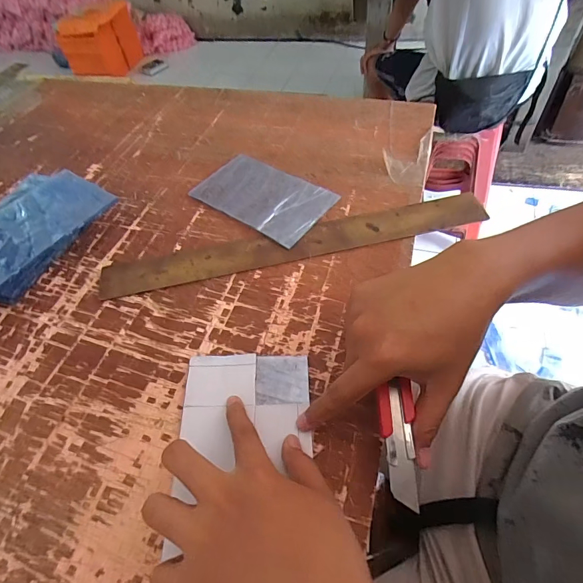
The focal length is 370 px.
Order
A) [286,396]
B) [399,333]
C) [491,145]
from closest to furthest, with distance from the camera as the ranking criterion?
[399,333] → [286,396] → [491,145]

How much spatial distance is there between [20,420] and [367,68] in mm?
1493

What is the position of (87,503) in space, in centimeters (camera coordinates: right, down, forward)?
(-15.5, 16.0, 28.3)

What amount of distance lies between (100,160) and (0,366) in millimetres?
341

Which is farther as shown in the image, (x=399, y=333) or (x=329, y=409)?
(x=329, y=409)

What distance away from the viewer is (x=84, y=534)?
0.272m

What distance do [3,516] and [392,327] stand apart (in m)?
0.321

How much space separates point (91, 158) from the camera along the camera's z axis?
567 millimetres

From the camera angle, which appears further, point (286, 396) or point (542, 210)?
point (542, 210)

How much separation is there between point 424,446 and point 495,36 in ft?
3.512

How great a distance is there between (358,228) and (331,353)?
0.160 meters

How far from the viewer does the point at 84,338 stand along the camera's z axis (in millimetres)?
370

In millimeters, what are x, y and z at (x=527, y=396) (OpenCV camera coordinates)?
(284, 126, 457)

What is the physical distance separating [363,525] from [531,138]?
2.240 meters

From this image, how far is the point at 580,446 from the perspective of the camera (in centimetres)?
31.1

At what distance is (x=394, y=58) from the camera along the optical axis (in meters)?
1.341

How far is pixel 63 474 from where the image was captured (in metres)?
0.296

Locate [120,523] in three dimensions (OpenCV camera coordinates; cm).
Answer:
(-12.6, 17.0, 27.5)

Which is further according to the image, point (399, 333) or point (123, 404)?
point (123, 404)

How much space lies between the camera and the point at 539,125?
1862 millimetres

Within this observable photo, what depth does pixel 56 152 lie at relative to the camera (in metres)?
0.581

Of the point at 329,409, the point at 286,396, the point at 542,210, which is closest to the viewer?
the point at 329,409

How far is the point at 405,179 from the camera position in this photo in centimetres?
48.6
